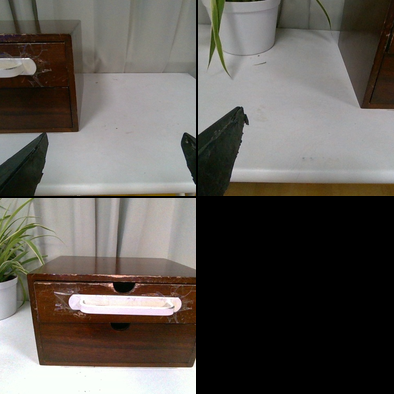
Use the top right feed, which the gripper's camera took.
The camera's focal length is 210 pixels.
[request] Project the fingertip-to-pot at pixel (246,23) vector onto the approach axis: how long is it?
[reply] Still 35.9 centimetres.
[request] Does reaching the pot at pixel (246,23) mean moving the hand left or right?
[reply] Left for the pot at pixel (246,23).
